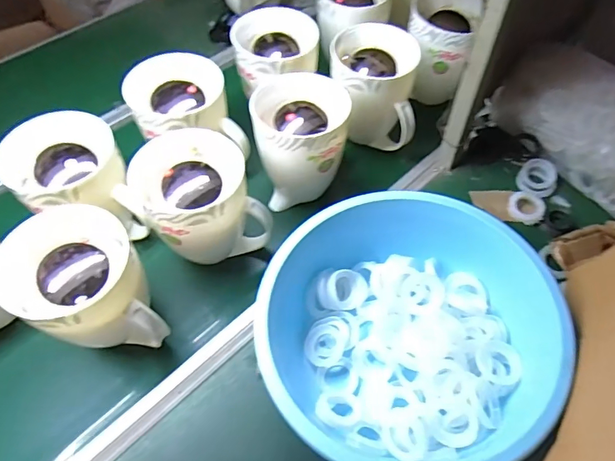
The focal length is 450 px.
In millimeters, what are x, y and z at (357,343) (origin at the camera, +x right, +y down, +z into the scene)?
(73, 163, 640)

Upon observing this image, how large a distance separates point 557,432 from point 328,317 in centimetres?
32.3

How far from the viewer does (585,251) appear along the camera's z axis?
2.285ft

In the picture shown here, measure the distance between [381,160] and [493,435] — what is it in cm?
54.1

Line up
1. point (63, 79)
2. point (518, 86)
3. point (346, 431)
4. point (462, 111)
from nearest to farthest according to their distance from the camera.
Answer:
point (346, 431)
point (462, 111)
point (518, 86)
point (63, 79)

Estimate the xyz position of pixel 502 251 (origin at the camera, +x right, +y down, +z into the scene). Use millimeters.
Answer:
(269, 29, 603)

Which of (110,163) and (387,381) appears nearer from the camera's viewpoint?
(387,381)

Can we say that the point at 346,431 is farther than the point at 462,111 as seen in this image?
No

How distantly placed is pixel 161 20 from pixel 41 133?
0.72 metres

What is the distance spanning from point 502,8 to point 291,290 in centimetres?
47.1

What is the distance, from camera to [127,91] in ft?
2.33

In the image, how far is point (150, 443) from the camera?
599mm

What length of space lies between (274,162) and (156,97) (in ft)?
0.75

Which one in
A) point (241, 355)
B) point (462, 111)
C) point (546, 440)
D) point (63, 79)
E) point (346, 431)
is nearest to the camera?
point (546, 440)

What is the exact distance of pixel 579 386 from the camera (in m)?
0.46

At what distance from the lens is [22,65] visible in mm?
1125

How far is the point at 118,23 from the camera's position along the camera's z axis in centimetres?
120.1

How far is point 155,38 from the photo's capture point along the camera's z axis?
1.25 meters

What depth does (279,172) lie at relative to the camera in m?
0.73

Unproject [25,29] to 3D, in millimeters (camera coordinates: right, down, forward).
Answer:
(-988, -706, 1621)

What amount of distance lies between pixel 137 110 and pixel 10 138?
0.571ft

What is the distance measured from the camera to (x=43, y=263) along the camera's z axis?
0.58 m

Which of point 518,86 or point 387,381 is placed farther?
point 518,86
